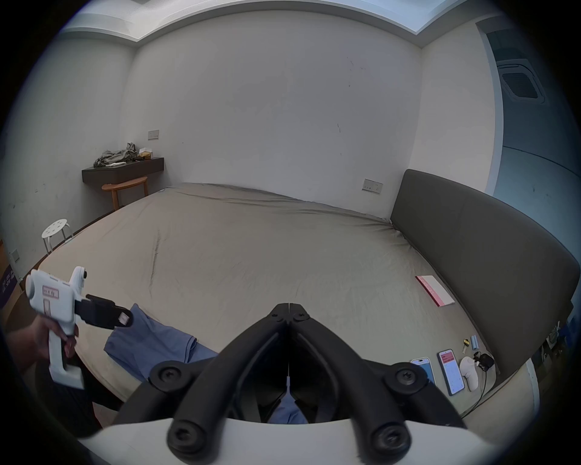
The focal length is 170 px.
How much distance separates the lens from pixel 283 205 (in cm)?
121.9

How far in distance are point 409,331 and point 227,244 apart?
75.0cm

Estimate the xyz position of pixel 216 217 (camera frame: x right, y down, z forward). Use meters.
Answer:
(-0.407, -0.084, 0.884)

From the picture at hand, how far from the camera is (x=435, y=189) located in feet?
2.676

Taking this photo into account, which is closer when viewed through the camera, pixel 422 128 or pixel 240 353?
pixel 240 353

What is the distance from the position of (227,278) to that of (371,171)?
52.51 inches

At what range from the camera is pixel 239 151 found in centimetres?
129.8

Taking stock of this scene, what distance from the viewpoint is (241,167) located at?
4.445ft

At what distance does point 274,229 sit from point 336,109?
41.98 inches

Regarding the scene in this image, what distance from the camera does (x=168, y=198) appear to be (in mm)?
1027

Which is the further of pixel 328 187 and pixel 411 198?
pixel 328 187

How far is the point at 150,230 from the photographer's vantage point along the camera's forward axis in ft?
2.124

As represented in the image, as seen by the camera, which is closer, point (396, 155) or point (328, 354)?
point (328, 354)

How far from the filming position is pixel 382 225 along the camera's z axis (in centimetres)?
124.2

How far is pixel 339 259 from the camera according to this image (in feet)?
2.386

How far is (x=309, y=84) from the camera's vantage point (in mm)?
1014

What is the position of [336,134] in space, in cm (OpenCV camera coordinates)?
(35.7, -77.0, 118.0)

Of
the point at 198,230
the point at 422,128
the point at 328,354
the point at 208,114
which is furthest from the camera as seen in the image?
the point at 208,114

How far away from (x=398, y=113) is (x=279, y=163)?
1.126m

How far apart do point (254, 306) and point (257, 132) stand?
1.286m

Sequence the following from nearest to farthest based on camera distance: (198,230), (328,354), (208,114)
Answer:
1. (328,354)
2. (198,230)
3. (208,114)

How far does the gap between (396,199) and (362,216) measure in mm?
368

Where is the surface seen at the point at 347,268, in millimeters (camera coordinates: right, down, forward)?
(234, 147, 675)
